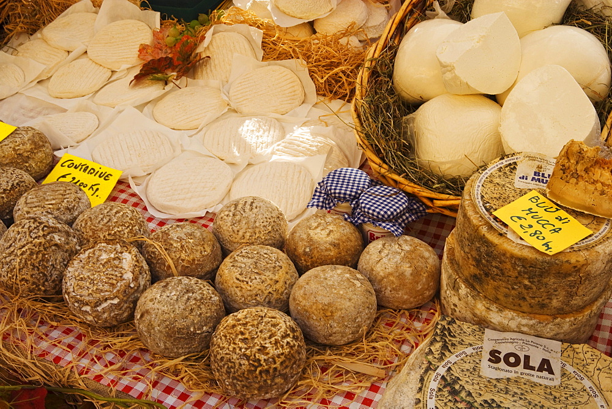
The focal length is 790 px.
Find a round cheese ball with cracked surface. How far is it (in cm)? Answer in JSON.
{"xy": [257, 353], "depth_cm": 90.1}
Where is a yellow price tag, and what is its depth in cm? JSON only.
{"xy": [542, 223], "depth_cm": 87.3}
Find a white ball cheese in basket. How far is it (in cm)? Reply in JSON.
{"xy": [547, 112], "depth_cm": 104.7}
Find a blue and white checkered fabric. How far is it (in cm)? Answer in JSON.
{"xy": [386, 209], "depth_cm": 105.9}
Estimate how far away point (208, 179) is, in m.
1.31
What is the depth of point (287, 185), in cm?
127.3
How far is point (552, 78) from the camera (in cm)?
105.8
